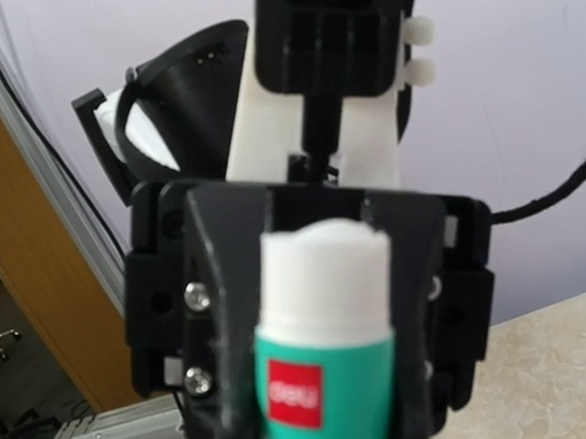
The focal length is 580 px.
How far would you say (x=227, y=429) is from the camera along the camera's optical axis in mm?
79

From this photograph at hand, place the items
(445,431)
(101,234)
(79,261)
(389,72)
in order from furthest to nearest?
(79,261) > (101,234) > (445,431) > (389,72)

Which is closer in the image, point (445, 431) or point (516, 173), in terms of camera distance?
point (445, 431)

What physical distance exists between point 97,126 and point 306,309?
1.359 feet

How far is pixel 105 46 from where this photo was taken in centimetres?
64.1

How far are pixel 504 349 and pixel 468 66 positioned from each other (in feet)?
1.014

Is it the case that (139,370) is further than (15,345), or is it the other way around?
(15,345)

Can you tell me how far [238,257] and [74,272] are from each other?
1466mm

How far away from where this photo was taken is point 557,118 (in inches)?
23.81

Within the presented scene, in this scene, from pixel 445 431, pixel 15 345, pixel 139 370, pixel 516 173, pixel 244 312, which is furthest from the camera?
pixel 15 345

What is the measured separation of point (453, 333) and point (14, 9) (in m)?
0.674

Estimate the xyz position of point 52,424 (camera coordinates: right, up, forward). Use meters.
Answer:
(-1.265, -1.067, 2.833)

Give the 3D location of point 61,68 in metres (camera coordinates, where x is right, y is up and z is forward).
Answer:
(-0.275, 0.180, 0.658)

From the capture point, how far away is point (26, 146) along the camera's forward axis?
68.4cm

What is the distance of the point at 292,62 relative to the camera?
0.444 ft

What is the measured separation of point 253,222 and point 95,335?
5.039 ft

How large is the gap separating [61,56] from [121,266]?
27.1 cm

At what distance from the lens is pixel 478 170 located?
0.642 m

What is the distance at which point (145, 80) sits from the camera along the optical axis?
23.5cm

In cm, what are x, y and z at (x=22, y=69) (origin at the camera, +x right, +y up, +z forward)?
(-32.9, 18.4, 66.5)

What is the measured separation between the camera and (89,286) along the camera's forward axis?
1471 millimetres

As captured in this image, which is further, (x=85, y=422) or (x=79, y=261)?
(x=79, y=261)

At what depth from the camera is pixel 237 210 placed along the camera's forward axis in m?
0.129
